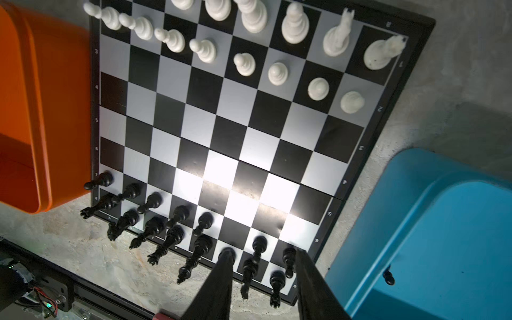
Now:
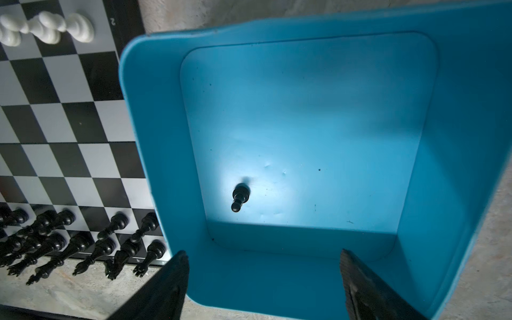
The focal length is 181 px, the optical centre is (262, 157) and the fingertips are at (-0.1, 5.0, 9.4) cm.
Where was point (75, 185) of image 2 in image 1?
[236, 200]
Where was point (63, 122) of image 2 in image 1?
[268, 152]
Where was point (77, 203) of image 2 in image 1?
[224, 214]
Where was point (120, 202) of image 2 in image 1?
[271, 230]
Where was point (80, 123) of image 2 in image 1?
[285, 159]
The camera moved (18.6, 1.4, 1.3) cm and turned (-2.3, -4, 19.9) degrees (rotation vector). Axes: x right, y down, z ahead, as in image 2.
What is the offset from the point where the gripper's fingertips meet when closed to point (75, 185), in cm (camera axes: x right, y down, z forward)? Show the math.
Same point in image 1: (236, 200)
Lens distortion: small
Without the rotation = (236, 200) rotated by (2.3, 4, -19.9) degrees = (263, 196)
Parallax in x = 263 - 75 = 188 px
Pixels from centre = 263 - 262 = 1 px
Depth = (focal length * move right - pixels from centre * move ahead) / parallax = (181 * 18.6 - 1 * 1.3) / 188 = (3366.6 - 1.3) / 188 = 3365.3 / 188 = 17.9 cm
Right of the camera ~ -18.7 cm
Down from the camera ~ 2.6 cm
From the fingertips = (right, down, depth) - fingertips = (-18.7, 2.6, 17.9) - (-0.1, 5.0, 9.4) = (-18.6, -2.4, 8.5) cm
Is that point where the fingertips would close? no
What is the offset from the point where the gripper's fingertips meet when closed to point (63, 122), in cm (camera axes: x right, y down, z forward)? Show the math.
Same point in image 1: (268, 152)
Lens distortion: small
Without the rotation = (268, 152) rotated by (2.3, 4, -19.9) degrees = (277, 141)
Parallax in x = 277 - 63 = 214 px
Pixels from centre = 277 - 262 = 15 px
Depth = (focal length * move right - pixels from centre * move ahead) / parallax = (181 * 18.6 - 15 * 1.3) / 214 = (3366.6 - 19.5) / 214 = 3347.1 / 214 = 15.6 cm
Right of the camera ~ -17.3 cm
Down from the camera ~ -2.8 cm
From the fingertips = (right, down, depth) - fingertips = (-17.3, -2.8, 15.6) - (-0.1, 5.0, 9.4) = (-17.2, -7.8, 6.2) cm
Is that point where the fingertips would close? no
